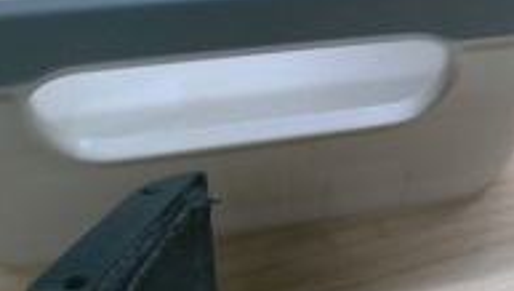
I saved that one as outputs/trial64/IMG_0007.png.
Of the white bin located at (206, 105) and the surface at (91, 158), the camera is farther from the white bin located at (206, 105).
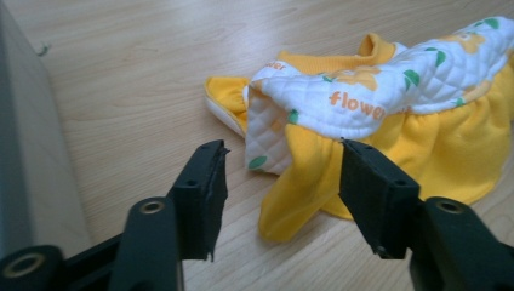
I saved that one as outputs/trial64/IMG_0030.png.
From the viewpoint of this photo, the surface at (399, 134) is 16.1 cm away.
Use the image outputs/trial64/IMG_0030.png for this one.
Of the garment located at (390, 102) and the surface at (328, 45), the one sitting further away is the surface at (328, 45).
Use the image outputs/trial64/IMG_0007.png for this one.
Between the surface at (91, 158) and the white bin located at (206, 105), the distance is 8.2 cm.
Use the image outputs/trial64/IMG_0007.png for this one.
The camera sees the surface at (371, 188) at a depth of 16.2 cm.
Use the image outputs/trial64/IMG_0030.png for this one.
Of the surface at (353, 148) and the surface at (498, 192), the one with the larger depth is the surface at (498, 192).
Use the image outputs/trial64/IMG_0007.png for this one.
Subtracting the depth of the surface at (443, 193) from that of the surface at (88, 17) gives -6.6 cm.
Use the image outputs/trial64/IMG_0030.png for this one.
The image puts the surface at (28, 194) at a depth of 8.4 cm.
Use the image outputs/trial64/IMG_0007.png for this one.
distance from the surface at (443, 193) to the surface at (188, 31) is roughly 10.0 cm
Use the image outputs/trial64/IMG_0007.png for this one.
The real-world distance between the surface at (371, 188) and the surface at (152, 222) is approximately 9.3 cm.
